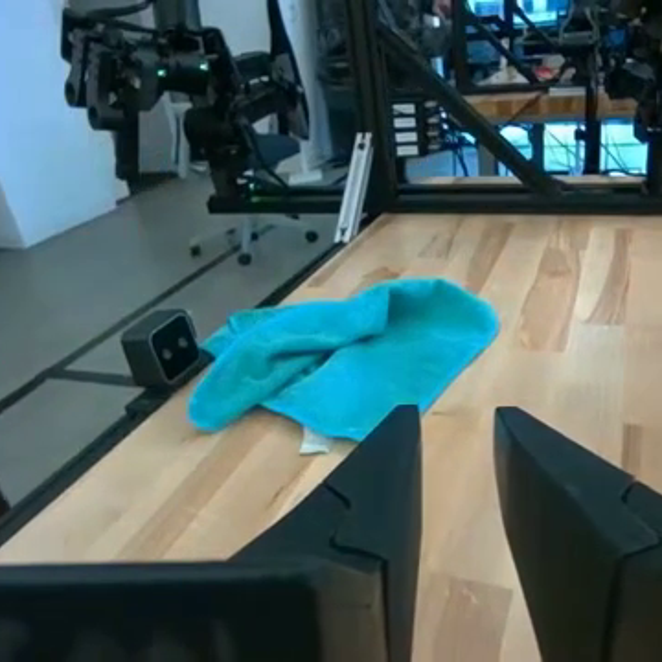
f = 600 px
the small black box span across = 5.2 centimeters
